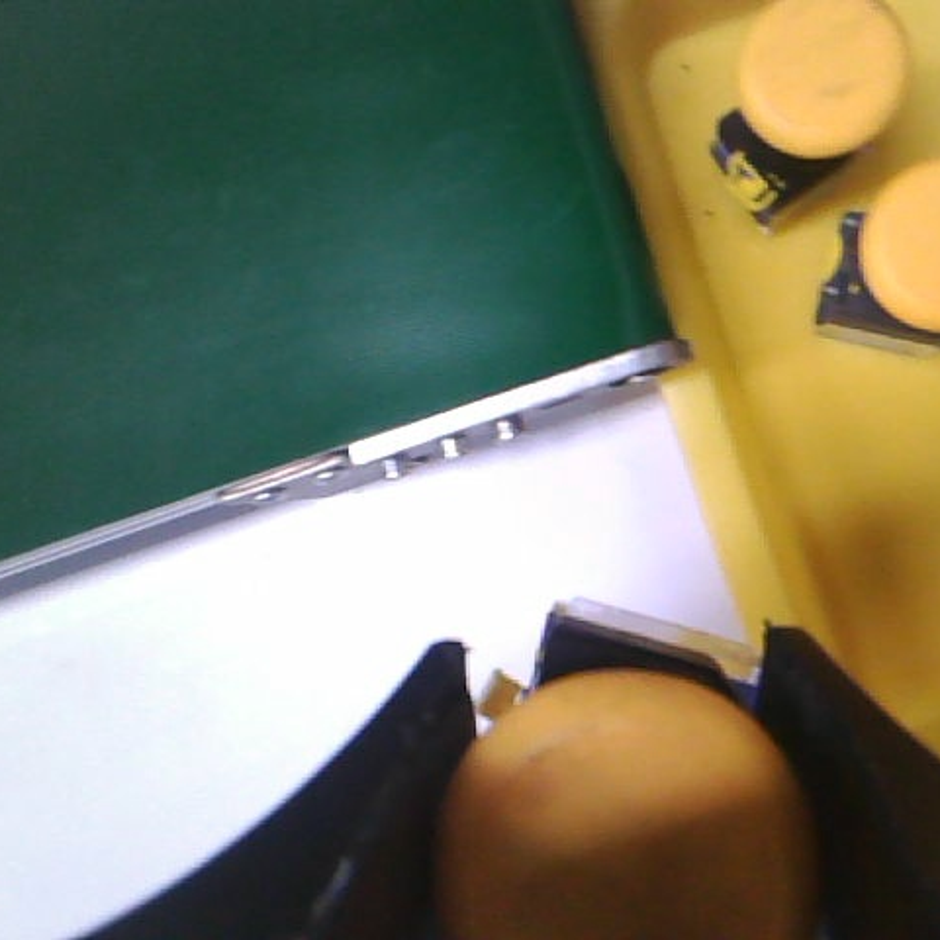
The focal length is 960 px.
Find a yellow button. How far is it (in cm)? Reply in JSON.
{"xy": [821, 73], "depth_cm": 21.2}
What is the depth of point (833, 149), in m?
0.21
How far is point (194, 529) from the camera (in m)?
0.30
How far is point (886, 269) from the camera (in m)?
0.21
